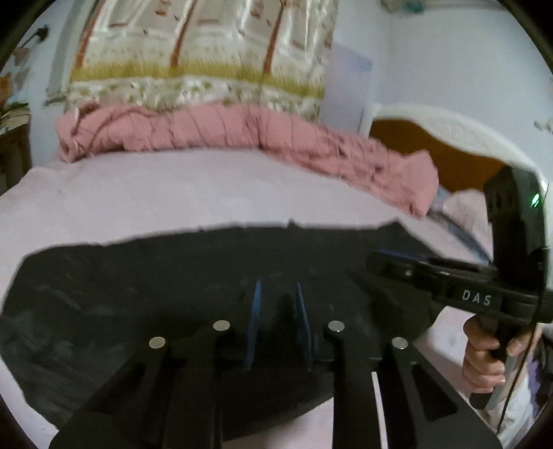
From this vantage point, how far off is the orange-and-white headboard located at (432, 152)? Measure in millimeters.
924

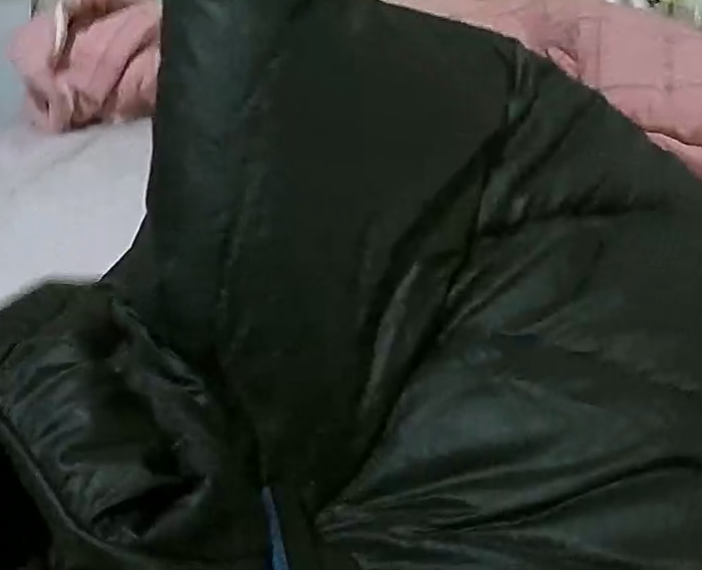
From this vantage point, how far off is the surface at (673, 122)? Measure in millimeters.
730

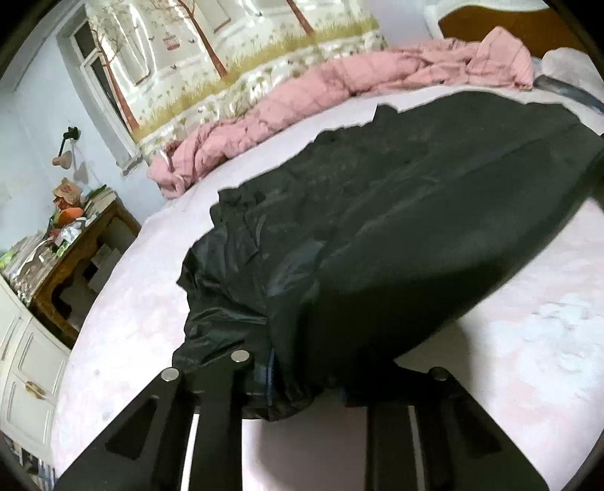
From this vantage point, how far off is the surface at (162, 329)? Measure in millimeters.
230

